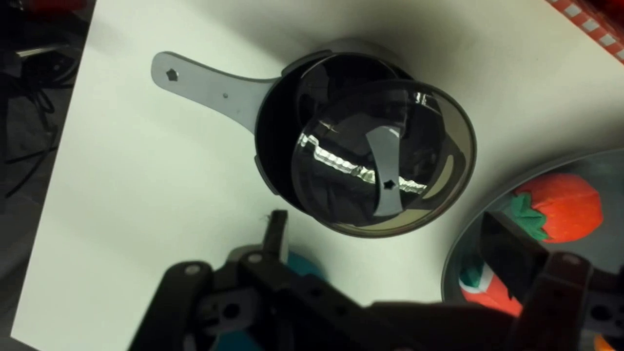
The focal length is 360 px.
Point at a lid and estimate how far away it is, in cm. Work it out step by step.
Position in the image: (384, 152)
Opposite edges: (291, 170), (474, 147)
Apparent span = sqrt((474 - 291)^2 + (170 - 147)^2) = 184 px
Real span ≈ 11.1 cm
Distance from the camera = focal length * real span / apparent span = 360 * 11.1 / 184 = 21.7 cm
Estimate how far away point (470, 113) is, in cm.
27.9
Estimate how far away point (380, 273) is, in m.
0.370
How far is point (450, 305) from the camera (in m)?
0.097
